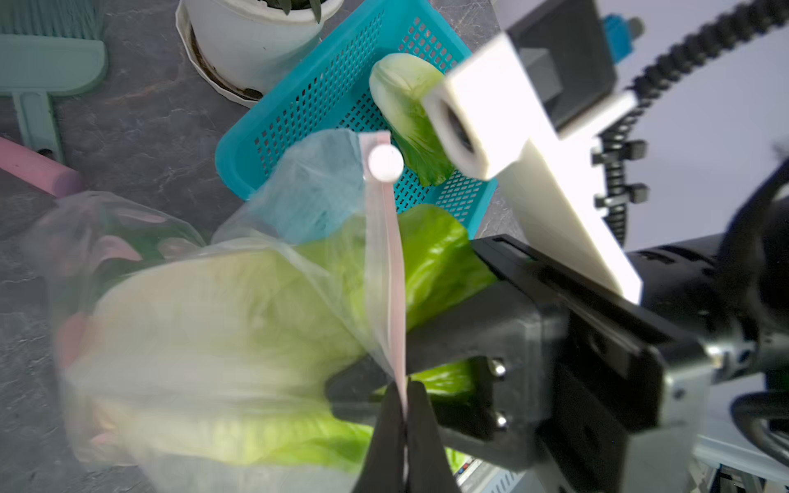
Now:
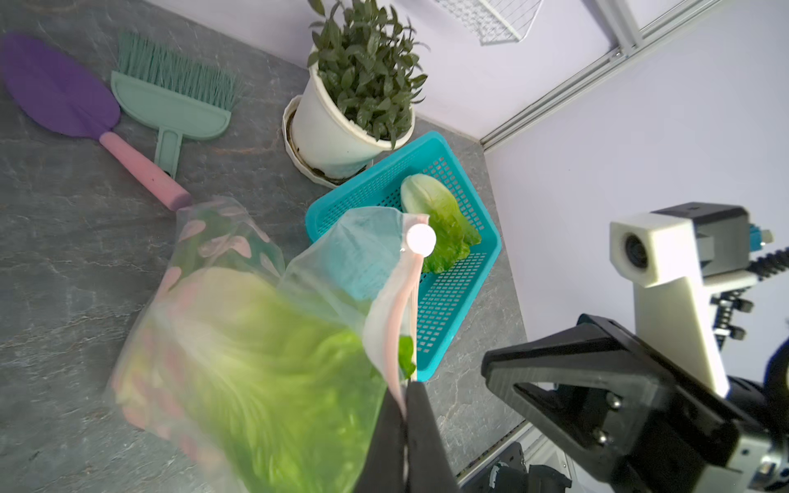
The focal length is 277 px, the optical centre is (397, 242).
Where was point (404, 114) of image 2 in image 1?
out of view
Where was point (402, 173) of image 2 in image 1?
[368, 61]
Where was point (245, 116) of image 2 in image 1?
[127, 41]
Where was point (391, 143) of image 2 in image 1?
[313, 11]
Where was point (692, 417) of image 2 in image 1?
moved
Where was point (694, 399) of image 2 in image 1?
moved
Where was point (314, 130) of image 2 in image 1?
[206, 30]
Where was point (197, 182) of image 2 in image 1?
[96, 152]
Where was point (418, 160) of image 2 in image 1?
[386, 34]
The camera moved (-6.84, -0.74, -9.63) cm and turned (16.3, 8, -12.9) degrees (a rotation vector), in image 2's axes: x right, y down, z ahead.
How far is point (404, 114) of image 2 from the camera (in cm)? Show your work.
In image 1: out of view, so can't triangulate
Depth ≈ 38.5 cm
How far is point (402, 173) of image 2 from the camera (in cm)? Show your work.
In image 1: (368, 61)
Lens distortion: small, but non-square pixels can throw off triangulation
Depth ≈ 52.3 cm
